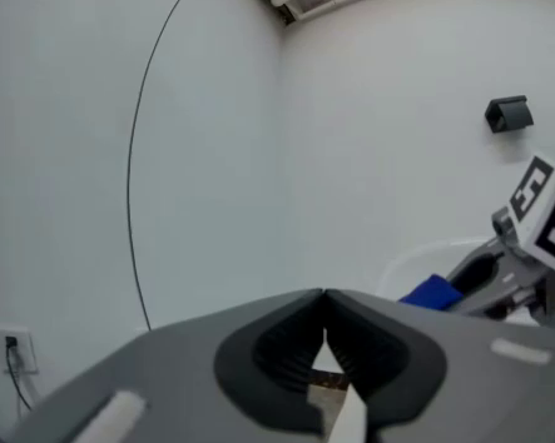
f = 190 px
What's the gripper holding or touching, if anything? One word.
Nothing

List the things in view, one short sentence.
Pale walls, a thin dark cable, a wall outlet with a black plug, a small black wall-mounted fixture, a grey device with black-and-white markers and a blue part, and black gripper fingers.

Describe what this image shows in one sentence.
A wrist-level view past dark gripper fingers toward the pale walls of a room corner, with a thin cable on the left and part of another robotic device on the right.

Depth reading at the point near (430,290)?
154 millimetres.

Find the real distance, not the image one, between point (430,86) and the point near (430,290).
1074 millimetres.

